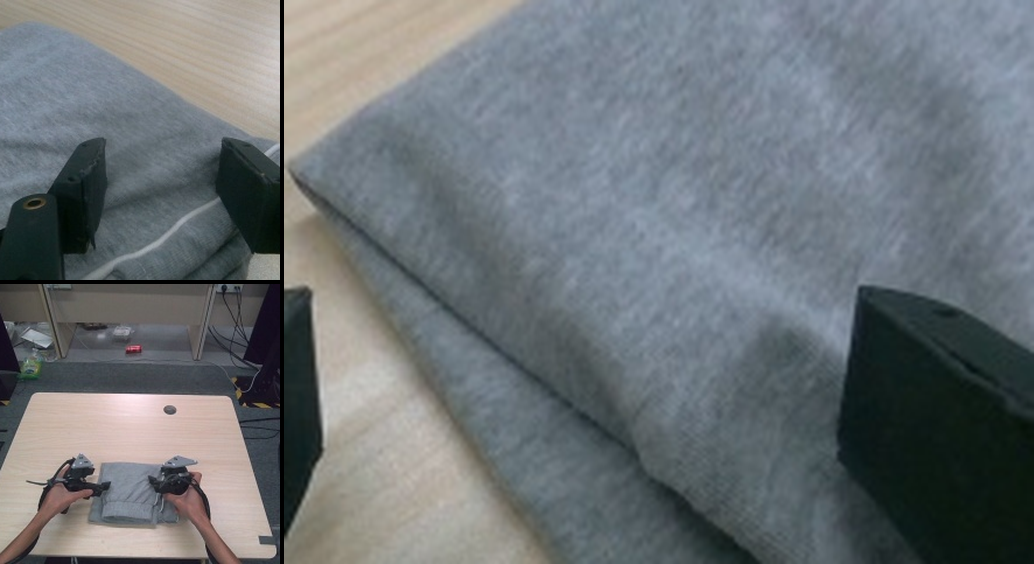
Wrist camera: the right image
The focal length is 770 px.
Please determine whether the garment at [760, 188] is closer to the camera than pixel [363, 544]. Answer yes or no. No.
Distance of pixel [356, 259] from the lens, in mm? Close to 125 mm.
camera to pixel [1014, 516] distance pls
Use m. 0.074 m, roughly.
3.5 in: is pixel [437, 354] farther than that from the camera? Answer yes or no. Yes.
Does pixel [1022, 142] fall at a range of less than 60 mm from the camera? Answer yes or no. No.
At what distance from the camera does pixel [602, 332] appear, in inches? Somewhere near 4.0 in.
